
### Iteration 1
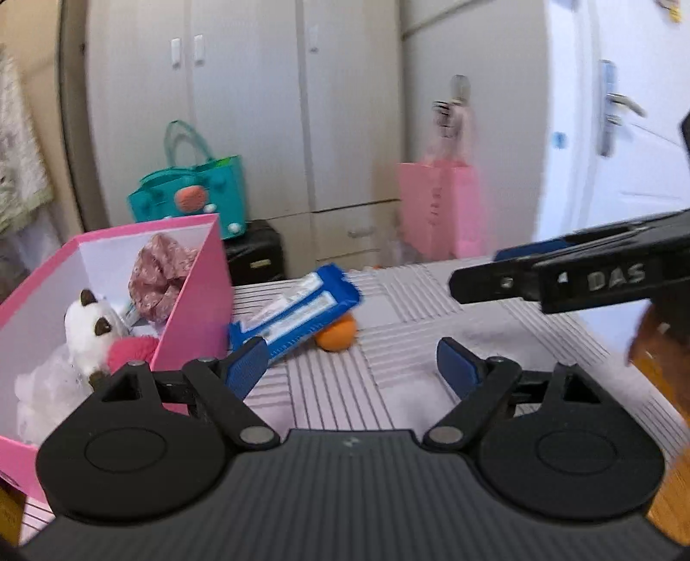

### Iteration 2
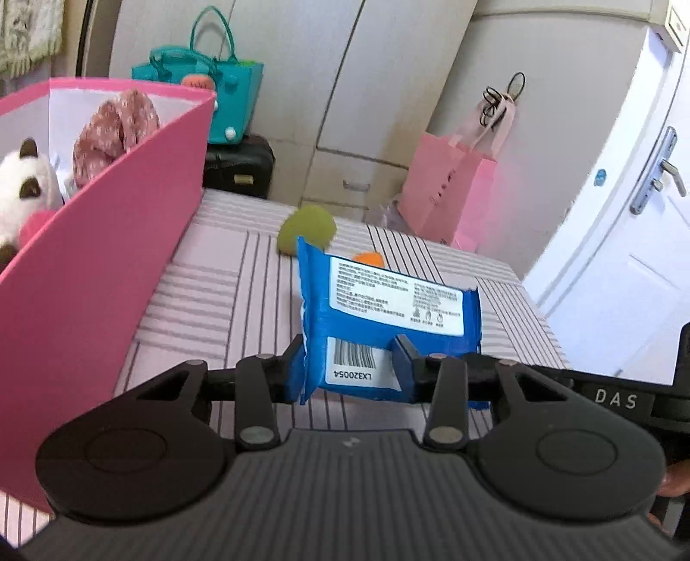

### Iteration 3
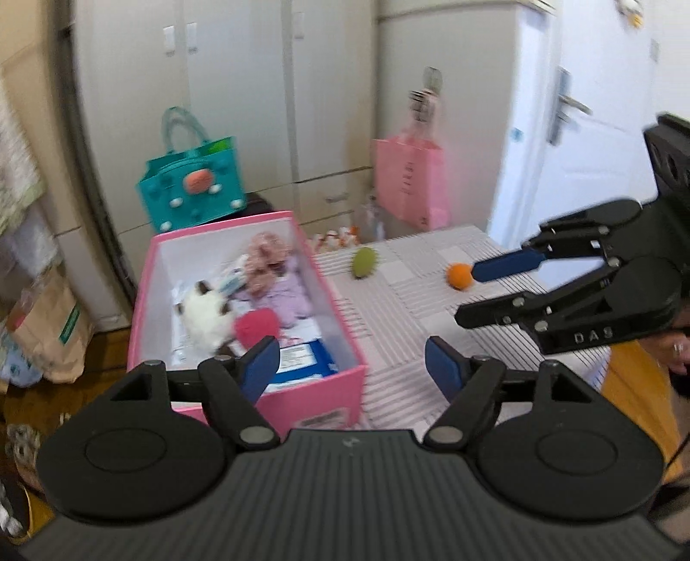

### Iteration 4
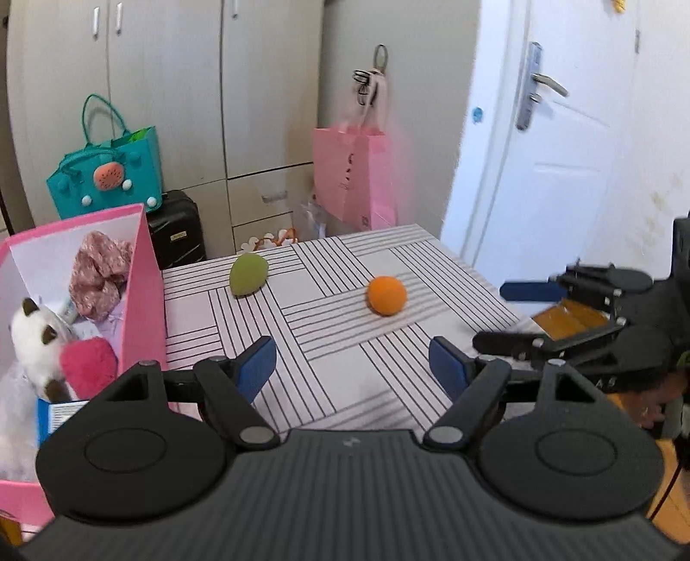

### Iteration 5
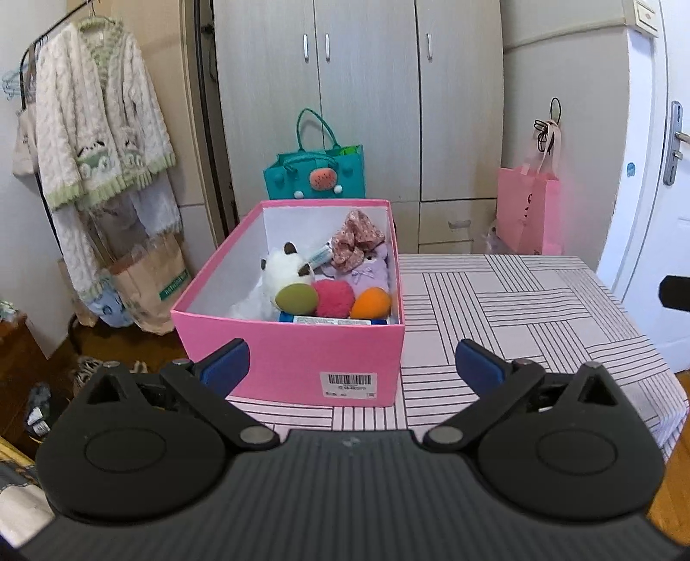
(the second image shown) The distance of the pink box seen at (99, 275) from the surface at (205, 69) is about 68.4 cm.
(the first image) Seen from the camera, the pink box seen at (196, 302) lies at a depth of 22.1 cm.
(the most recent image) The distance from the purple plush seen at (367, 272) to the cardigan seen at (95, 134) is 95.7 cm.
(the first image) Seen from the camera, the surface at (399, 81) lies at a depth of 99.3 cm.
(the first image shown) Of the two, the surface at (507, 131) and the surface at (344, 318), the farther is the surface at (507, 131).
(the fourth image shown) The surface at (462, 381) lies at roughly 10.4 cm from the camera.
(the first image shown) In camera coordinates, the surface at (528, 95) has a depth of 51.2 cm.
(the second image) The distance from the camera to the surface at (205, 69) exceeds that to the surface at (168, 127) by 42.9 cm.
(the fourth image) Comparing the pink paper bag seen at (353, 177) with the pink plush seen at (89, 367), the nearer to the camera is the pink plush.
